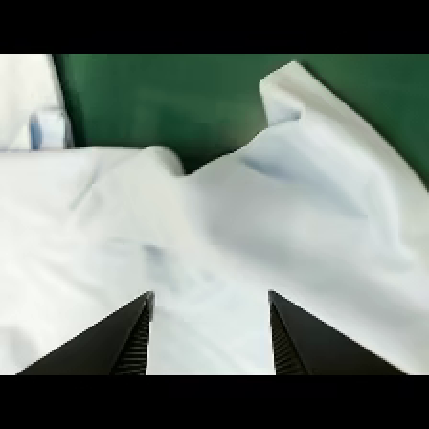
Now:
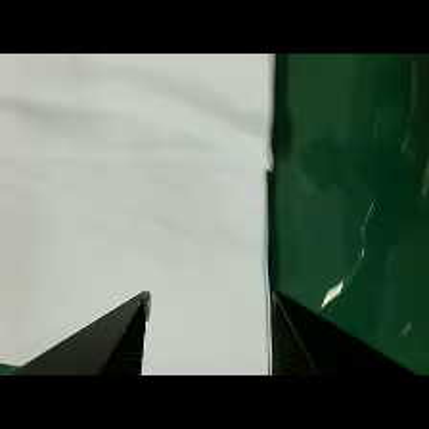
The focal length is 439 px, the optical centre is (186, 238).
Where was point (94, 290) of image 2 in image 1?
out of view
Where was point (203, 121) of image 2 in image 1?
out of view
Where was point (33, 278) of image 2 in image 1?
out of view
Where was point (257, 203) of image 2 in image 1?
out of view
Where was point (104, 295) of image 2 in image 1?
out of view
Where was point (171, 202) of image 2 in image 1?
out of view
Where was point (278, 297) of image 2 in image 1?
on the gripper
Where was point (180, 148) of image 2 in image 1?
out of view
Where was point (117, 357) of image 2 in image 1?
on the gripper
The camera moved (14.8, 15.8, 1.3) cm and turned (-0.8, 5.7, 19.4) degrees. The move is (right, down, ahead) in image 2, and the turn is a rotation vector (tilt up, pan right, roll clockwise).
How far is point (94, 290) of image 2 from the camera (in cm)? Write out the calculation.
Match in image 1: out of view, so can't triangulate
Depth ≈ 35.5 cm
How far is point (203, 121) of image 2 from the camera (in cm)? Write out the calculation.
Match in image 1: out of view, so can't triangulate
Depth ≈ 28.0 cm
